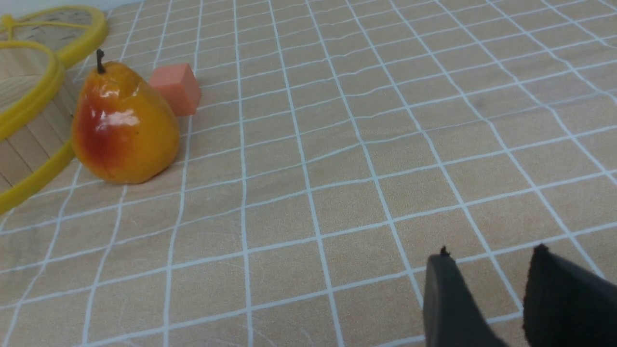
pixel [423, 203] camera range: 11.1 inches
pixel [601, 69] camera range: 14.1 inches
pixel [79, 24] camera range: 22.3 inches
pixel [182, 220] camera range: 12.3 inches
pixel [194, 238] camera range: 11.7 inches
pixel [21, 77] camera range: 19.1 inches
